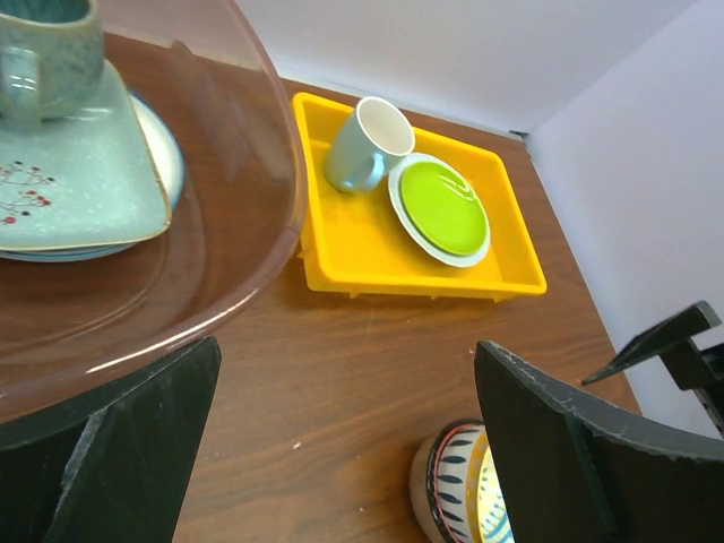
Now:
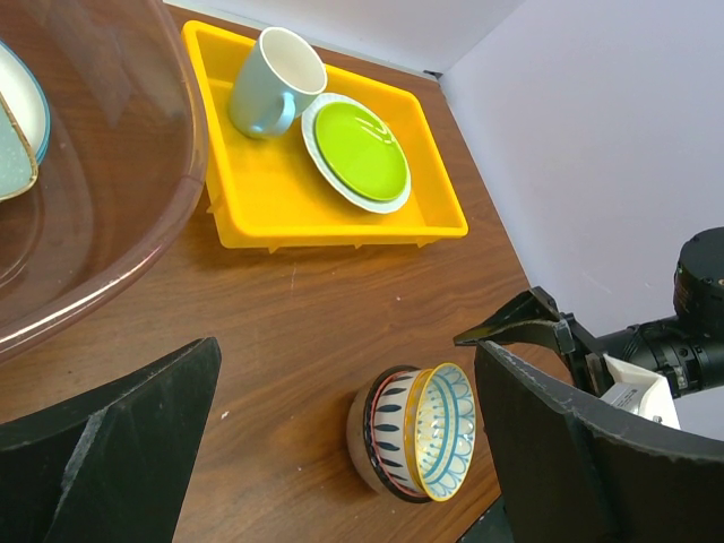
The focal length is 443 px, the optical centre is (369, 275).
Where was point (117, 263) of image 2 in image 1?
[225, 297]
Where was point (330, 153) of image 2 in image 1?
[413, 208]
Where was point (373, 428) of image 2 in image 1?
[437, 477]
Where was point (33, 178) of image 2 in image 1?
[167, 223]
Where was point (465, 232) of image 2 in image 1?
[544, 290]
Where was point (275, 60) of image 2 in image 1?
[369, 126]
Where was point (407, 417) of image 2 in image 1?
[471, 471]
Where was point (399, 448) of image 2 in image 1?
[461, 502]
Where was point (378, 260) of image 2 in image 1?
[453, 312]
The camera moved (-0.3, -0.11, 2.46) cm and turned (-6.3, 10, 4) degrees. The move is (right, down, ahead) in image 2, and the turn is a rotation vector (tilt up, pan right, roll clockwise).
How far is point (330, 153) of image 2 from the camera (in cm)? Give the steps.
Same point in image 1: (413, 208)
Lens distortion: small
With the camera's turn undone = (413, 208) rotated by (6.3, -10, -4) degrees = (329, 157)
Shift in y = 157 - 153 = 4 px, too small to triangulate
Depth by eye ≈ 54.8 cm
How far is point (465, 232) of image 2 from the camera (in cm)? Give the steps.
Same point in image 1: (544, 290)
Lens distortion: small
With the camera's turn undone = (544, 290) rotated by (6.3, -10, -4) degrees = (459, 233)
Shift in x = 459 - 465 = -6 px, too small to triangulate
Depth by eye ≈ 63.9 cm
